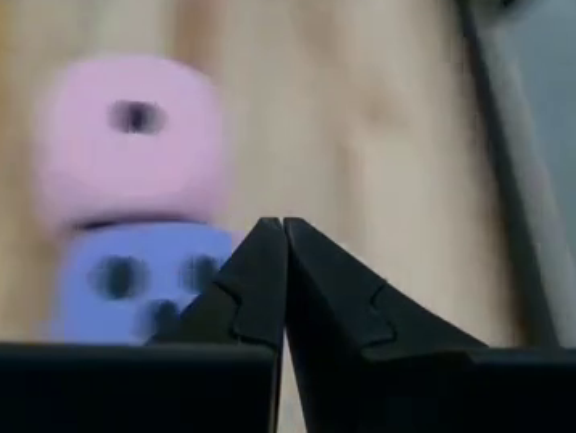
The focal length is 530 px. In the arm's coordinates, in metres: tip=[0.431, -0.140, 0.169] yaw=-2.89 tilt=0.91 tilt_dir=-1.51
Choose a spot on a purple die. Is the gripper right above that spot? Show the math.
Purple die: pixel (139, 279)
Where the gripper would land: (171, 362)
Error right in the picture: about -0.024 m
Error up in the picture: about 0.018 m
Picture right, in the arm's axes = (cos(yaw), sin(yaw)) = (cos(-2.89), sin(-2.89)) = (-0.969, -0.249)
Picture up, in the arm's axes = (-sin(yaw), cos(yaw)) = (0.249, -0.969)
Move = error right * picture right + error up * picture up = -0.024 * (-0.969, -0.249) + 0.018 * (0.249, -0.969) = (0.028, -0.011) m
Target = tip + move = (0.431, -0.140) + (0.028, -0.011) = (0.459, -0.151) m
Length of the move = sqrt(0.028^2 + (-0.011)^2) = 0.030 m
Lined up (within 0.02 m)? 0.030 >= 0.02, so no
